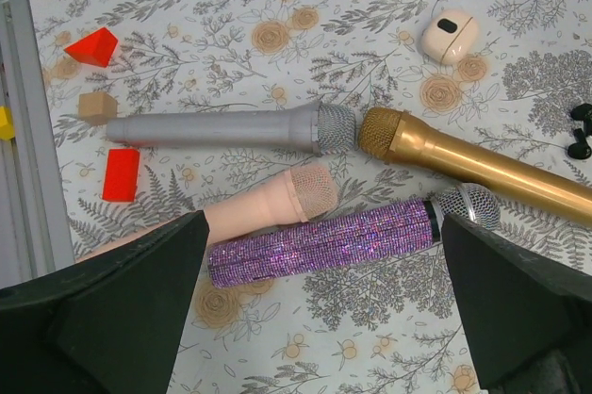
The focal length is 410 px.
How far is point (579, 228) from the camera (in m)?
0.343
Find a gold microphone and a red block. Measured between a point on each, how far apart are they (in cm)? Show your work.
Gold microphone: pixel (400, 139), depth: about 33.1 cm
Red block: pixel (119, 191), depth: about 37.7 cm
Difference in the image plane: about 25.8 cm
Depth difference = 37.7 - 33.1 = 4.6 cm
Distance = sqrt(difference in the image plane^2 + depth difference^2) = sqrt(25.8^2 + 4.6^2) = 26.2 cm
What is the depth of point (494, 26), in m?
0.401
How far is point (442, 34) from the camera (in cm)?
37.7
